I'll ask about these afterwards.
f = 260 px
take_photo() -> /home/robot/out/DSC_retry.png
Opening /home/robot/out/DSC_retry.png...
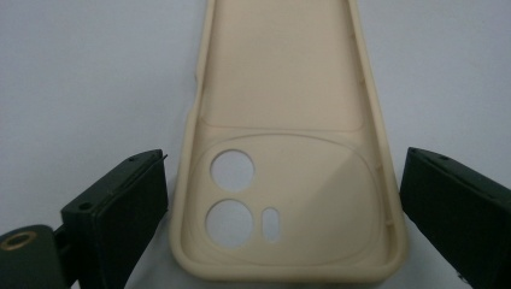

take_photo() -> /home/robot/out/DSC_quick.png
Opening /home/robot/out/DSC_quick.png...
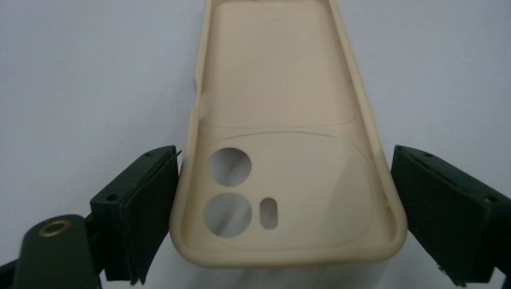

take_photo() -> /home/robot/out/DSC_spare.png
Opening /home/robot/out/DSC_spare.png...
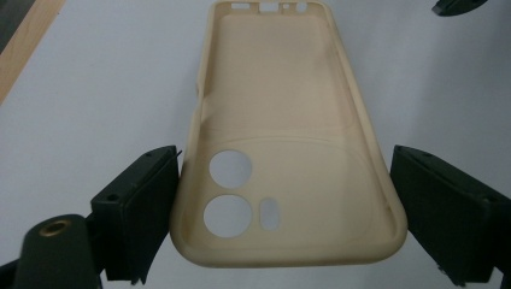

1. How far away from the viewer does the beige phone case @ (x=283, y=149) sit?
The depth at the beige phone case @ (x=283, y=149) is 101 mm.
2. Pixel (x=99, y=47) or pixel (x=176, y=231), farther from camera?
Between pixel (x=99, y=47) and pixel (x=176, y=231), the one lying at greater depth is pixel (x=99, y=47).
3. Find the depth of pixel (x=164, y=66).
Measured from the camera, pixel (x=164, y=66) is 267 mm away.
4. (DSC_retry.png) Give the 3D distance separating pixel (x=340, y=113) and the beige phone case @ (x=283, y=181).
In the real scene, pixel (x=340, y=113) and the beige phone case @ (x=283, y=181) are separated by 38 mm, point to point.
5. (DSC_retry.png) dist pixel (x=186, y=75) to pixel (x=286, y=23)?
Measured in 3D, the distance from pixel (x=186, y=75) to pixel (x=286, y=23) is 58 mm.
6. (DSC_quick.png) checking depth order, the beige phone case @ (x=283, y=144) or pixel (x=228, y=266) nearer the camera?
The beige phone case @ (x=283, y=144) and pixel (x=228, y=266) differ in depth, and the closer of them is pixel (x=228, y=266).
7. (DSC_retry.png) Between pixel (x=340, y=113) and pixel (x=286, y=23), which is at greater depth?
Looking at pixel (x=340, y=113) and pixel (x=286, y=23), the one further back is pixel (x=286, y=23).
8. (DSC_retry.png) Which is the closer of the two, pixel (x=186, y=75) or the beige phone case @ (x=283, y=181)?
Of pixel (x=186, y=75) and the beige phone case @ (x=283, y=181), the one in front from the camera's view is the beige phone case @ (x=283, y=181).
